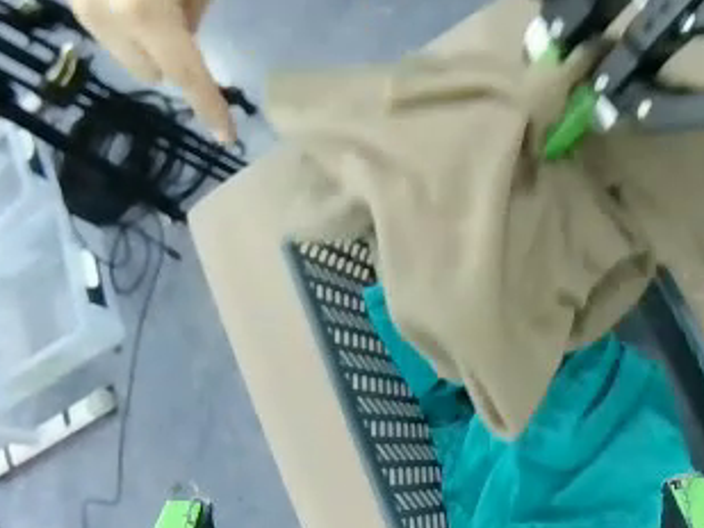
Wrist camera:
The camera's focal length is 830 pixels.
Distance of the surface at (249, 422) relative to the surface at (203, 322)?
[a] 0.17 m
[b] 0.37 m
[c] 0.25 m
[d] 0.55 m
Answer: [c]
Where along the depth axis is the surface at (249, 422), counting from the camera?
[a] 3.06 m
[b] 1.68 m
[c] 0.93 m
Answer: [b]
Work out how far the surface at (144, 262) is from the camera's viewpoint.
[a] 1.18 m
[b] 3.09 m
[c] 1.91 m
Answer: [c]
depth check: the surface at (550, 342) vs the surface at (203, 322), which is farther
[a] the surface at (203, 322)
[b] the surface at (550, 342)
Answer: [a]
Determine whether the surface at (208, 46) or the surface at (506, 381) is closer to the camera.
[a] the surface at (506, 381)
[b] the surface at (208, 46)
Answer: [a]
What distance is there between the surface at (210, 349) and the surface at (550, 342)?
[a] 2.81 m
[b] 1.53 m
Answer: [b]
Camera distance of the surface at (210, 349)?
[a] 1.77 m
[b] 1.07 m
Answer: [a]
